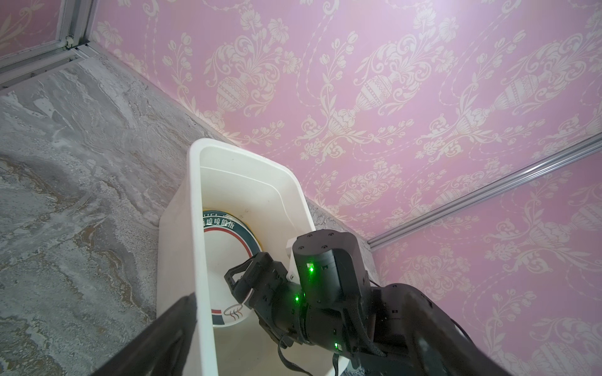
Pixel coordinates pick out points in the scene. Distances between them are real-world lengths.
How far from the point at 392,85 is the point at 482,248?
645mm

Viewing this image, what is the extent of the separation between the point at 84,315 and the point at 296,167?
59.0 centimetres

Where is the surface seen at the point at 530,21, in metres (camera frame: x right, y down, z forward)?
(0.530, -0.349, 0.482)

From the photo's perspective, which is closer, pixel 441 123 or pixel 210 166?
pixel 210 166

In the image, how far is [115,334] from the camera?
0.276 metres

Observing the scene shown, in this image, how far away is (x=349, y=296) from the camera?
21.0cm

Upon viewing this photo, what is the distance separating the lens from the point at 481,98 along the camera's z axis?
59.4 centimetres

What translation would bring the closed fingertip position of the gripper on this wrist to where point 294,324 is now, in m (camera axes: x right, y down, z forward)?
(-0.004, 0.105, 0.157)

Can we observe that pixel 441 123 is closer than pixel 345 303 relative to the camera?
No

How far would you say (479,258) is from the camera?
2.458 feet

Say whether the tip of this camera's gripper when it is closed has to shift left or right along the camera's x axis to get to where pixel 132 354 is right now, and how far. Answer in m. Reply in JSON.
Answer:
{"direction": "left", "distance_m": 0.049}

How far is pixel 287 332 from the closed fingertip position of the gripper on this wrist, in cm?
21.4

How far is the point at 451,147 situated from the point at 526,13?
1.093ft

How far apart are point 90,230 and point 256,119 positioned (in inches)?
17.44

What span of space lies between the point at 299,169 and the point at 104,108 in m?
0.523

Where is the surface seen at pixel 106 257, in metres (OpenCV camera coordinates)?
(-0.281, 0.099, 0.308)

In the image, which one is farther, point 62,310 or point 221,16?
point 221,16

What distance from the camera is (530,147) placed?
70.3cm

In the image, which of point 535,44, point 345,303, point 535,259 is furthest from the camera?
point 535,259

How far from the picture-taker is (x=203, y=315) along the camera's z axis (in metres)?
0.198

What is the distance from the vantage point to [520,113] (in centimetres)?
62.4

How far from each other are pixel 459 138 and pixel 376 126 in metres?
0.282

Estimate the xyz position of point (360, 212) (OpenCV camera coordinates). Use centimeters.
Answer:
(27.1, 11.4, 92.1)

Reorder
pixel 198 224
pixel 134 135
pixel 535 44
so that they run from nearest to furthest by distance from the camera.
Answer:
pixel 198 224
pixel 134 135
pixel 535 44

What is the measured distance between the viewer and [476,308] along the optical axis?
2.279ft

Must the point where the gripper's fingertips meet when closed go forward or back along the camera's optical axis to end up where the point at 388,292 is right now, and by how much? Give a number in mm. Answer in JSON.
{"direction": "forward", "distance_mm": 138}

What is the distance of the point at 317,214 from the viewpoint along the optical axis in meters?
0.816
